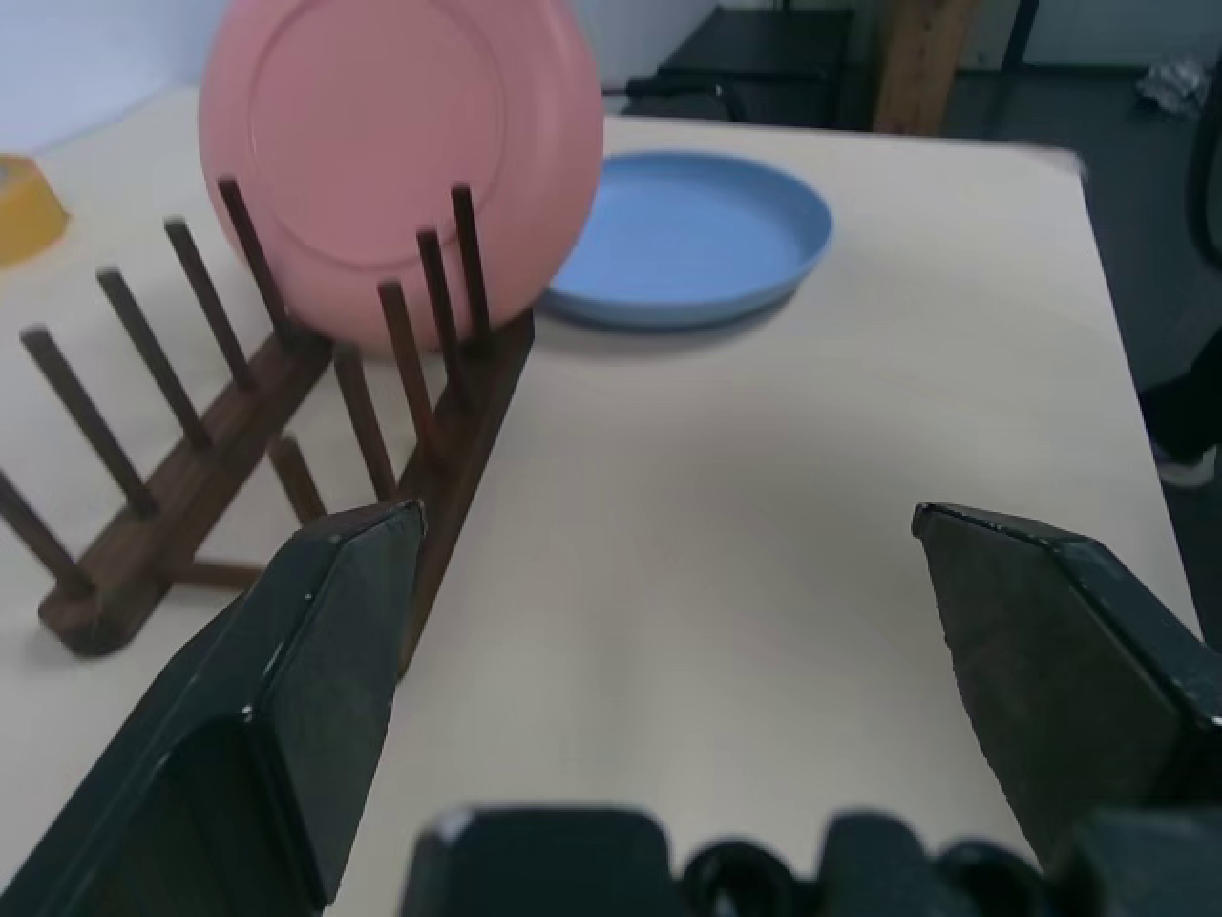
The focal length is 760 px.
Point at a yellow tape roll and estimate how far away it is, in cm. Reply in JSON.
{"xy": [31, 214], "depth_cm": 45.8}
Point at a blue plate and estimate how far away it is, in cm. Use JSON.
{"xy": [697, 239], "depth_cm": 43.4}
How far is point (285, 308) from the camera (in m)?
0.342
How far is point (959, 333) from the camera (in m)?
0.363
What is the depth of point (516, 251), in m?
0.302
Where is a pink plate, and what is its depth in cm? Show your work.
Position in the image: (346, 109)
Opposite edges: (207, 175), (598, 175)
Size in pixels = 598 - 207 = 391 px
True size ≈ 16.4 cm
Distance from the camera = focal length * true size / size in pixels = 760 * 16.4 / 391 = 31.9 cm
